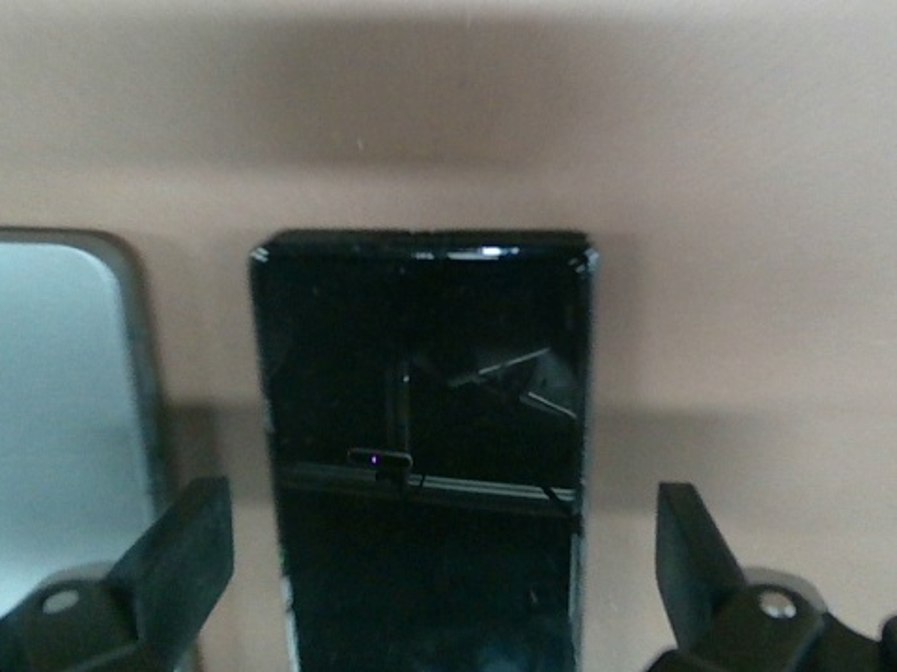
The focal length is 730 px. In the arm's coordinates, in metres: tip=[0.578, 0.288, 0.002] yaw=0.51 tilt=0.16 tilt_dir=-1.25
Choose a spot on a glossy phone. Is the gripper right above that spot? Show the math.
Glossy phone: at (428, 432)
Spot straight below the gripper: (452, 499)
Gap right in the image ≈ -0.004 m
Gap up in the image ≈ 0.020 m
Image right, in the arm's axes = (cos(yaw), sin(yaw)) = (cos(0.51), sin(0.51)) = (0.873, 0.488)
Image up, in the arm's axes = (-sin(yaw), cos(yaw)) = (-0.488, 0.873)
Move = gap right × image right + gap up × image up = -0.004 × (0.873, 0.488) + 0.020 × (-0.488, 0.873) = (-0.013, 0.016) m
Target = tip + move = (0.578, 0.288) + (-0.013, 0.016) = (0.565, 0.304) m
Distance to move = √((-0.013)² + 0.016²) = 0.021 m
Lined up (within 0.02 m)? 0.021 ≥ 0.02, so no
